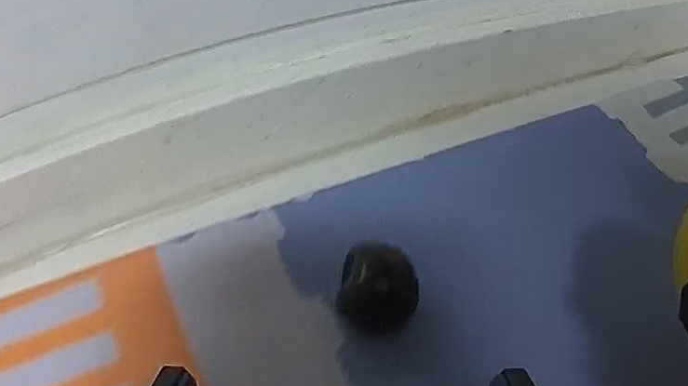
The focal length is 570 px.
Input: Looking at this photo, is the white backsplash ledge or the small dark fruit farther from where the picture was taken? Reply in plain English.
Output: Looks like the white backsplash ledge.
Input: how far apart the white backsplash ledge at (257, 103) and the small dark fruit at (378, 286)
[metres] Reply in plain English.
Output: Somewhere around 0.100 m.
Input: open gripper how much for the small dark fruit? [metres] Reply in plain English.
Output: It's about 0.028 m across.
